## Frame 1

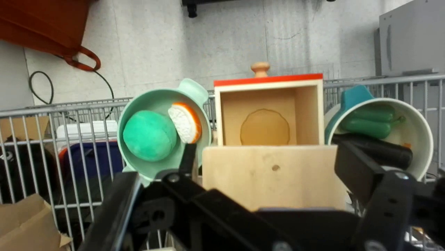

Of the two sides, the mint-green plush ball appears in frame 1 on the left.
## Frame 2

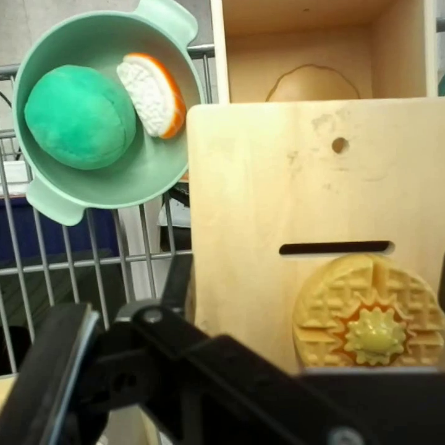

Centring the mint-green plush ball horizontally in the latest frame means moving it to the right.
